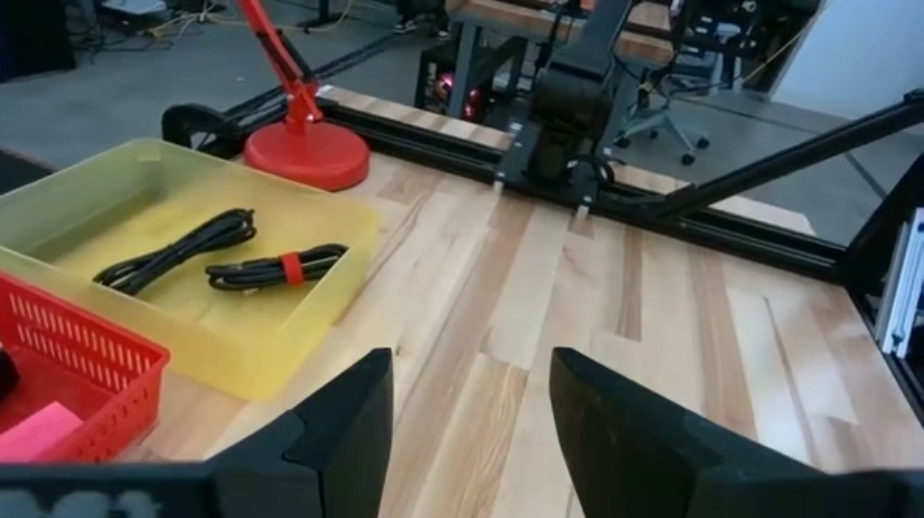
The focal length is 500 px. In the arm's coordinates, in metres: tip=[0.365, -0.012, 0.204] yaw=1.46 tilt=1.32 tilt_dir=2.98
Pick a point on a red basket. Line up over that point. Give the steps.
Red basket: at (86, 349)
Going straight down, the gripper lands: below the picture
Offset right in the picture ≈ -0.200 m
Offset up in the picture ≈ 0.156 m
Picture right, in the arm's axes = (cos(yaw), sin(yaw)) = (cos(1.46), sin(1.46)) = (0.111, 0.994)
Picture up, in the arm's axes = (-sin(yaw), cos(yaw)) = (-0.994, 0.111)
Move = offset right × picture right + offset up × picture up = -0.200 × (0.111, 0.994) + 0.156 × (-0.994, 0.111) = (-0.177, -0.181) m
New position = tip + move = (0.365, -0.012) + (-0.177, -0.181) = (0.188, -0.193) m
Distance to move = √((-0.177)² + (-0.181)²) = 0.253 m
Lined up already (within 0.02 m)? 0.253 ≥ 0.02, so no
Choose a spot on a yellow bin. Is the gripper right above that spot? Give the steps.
Yellow bin: at (38, 196)
Going straight down, the gripper lands: below the picture
Offset right in the picture ≈ -0.299 m
Offset up in the picture ≈ 0.282 m
Picture right, in the arm's axes = (cos(yaw), sin(yaw)) = (cos(1.46), sin(1.46)) = (0.111, 0.994)
Picture up, in the arm's axes = (-sin(yaw), cos(yaw)) = (-0.994, 0.111)
Move = offset right × picture right + offset up × picture up = -0.299 × (0.111, 0.994) + 0.282 × (-0.994, 0.111) = (-0.313, -0.266) m
New position = tip + move = (0.365, -0.012) + (-0.313, -0.266) = (0.052, -0.278) m
Distance to move = √((-0.313)² + (-0.266)²) = 0.411 m
Lined up (within 0.02 m)? 0.411 ≥ 0.02, so no
